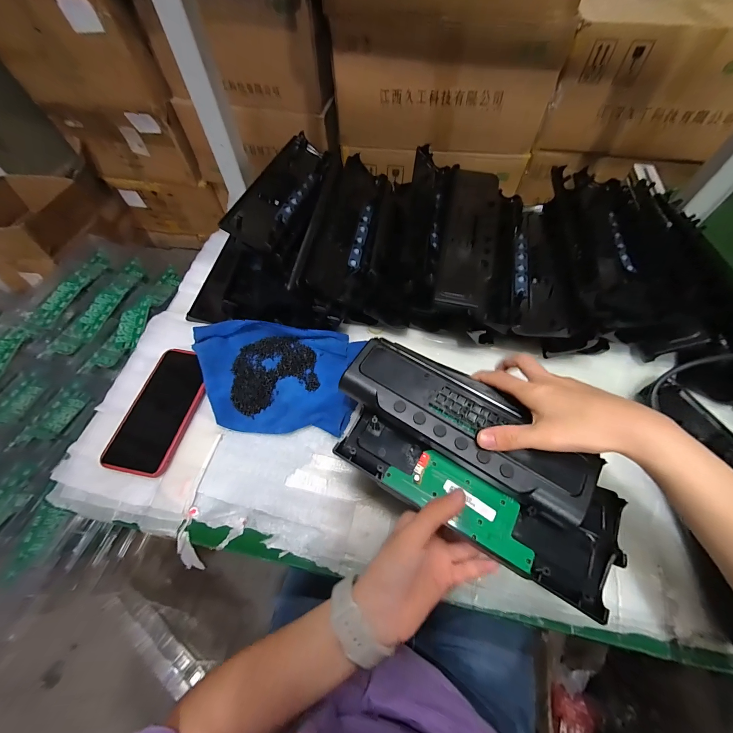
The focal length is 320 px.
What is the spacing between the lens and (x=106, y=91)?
1196 mm

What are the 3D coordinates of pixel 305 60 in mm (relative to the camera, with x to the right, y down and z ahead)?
(-181, -908, 943)

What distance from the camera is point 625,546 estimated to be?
0.329m

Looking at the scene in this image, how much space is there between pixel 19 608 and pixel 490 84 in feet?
4.324

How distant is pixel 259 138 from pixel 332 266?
1074mm

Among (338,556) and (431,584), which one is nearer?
(431,584)

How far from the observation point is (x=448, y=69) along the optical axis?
77.7 cm

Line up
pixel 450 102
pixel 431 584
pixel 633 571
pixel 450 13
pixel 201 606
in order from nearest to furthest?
pixel 431 584, pixel 633 571, pixel 450 13, pixel 450 102, pixel 201 606

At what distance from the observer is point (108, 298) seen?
26.48 inches

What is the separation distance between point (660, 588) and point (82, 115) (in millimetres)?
1926

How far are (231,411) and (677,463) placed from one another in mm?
426

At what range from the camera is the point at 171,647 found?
0.621 m

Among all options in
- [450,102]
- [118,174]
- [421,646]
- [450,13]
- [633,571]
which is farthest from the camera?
[118,174]

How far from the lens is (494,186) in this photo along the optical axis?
1.544 ft

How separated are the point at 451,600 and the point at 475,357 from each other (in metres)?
0.284

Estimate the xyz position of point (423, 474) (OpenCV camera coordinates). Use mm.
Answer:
(54, 103, 302)

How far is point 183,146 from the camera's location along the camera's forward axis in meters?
1.190

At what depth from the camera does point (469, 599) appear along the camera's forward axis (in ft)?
1.032

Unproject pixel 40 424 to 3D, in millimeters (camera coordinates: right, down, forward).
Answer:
(-571, 101, 557)

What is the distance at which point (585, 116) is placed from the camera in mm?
823

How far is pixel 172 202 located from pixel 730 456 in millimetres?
1923

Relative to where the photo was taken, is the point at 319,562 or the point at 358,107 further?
the point at 358,107

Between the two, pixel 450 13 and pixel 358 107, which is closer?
pixel 450 13
